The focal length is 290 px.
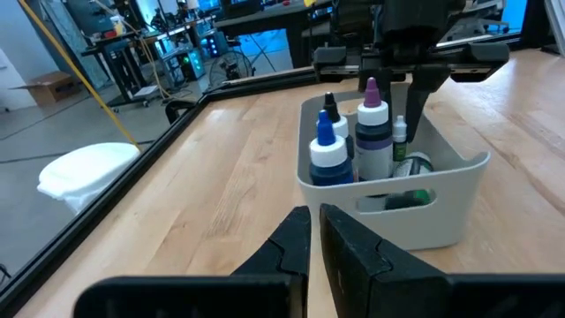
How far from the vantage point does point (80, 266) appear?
1.003 feet

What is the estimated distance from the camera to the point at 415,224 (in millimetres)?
219

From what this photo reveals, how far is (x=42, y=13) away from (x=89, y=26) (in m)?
1.450

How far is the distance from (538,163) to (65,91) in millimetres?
6573

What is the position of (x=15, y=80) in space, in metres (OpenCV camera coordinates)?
(-4.650, -1.409, 4.899)

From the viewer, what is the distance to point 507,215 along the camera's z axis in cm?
24.7

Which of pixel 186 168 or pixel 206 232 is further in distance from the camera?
pixel 186 168

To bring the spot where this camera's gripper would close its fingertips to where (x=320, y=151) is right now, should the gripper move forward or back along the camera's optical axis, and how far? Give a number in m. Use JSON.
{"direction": "forward", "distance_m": 0.104}

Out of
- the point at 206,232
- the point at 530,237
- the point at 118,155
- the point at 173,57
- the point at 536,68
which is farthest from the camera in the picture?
the point at 173,57

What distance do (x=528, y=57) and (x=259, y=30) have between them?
2.765ft

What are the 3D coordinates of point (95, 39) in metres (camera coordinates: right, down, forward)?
(-2.350, -1.531, 3.522)

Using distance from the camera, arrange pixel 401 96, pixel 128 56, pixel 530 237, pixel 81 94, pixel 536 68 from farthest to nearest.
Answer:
pixel 81 94 > pixel 128 56 > pixel 536 68 > pixel 401 96 > pixel 530 237

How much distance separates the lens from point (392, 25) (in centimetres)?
24.2

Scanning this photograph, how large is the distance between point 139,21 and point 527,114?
4.362 meters

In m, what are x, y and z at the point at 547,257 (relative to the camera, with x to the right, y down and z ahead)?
(0.194, 0.070, 0.209)

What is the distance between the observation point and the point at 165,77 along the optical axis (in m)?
4.289

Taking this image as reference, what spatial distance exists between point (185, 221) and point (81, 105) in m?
5.780

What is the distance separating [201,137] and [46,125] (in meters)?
5.068

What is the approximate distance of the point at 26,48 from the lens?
4918 millimetres

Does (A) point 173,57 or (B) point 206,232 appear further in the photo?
(A) point 173,57

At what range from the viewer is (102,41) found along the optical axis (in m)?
3.516

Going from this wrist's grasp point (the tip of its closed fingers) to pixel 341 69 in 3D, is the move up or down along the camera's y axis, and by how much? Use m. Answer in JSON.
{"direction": "up", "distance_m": 0.115}

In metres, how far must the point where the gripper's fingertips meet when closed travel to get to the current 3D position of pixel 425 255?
0.171

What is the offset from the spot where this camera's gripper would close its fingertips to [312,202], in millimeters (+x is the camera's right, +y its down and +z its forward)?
(11, 12, 109)

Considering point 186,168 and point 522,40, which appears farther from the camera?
point 522,40

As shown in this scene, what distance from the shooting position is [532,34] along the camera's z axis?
1.874ft

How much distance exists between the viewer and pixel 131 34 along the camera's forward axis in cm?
355.7
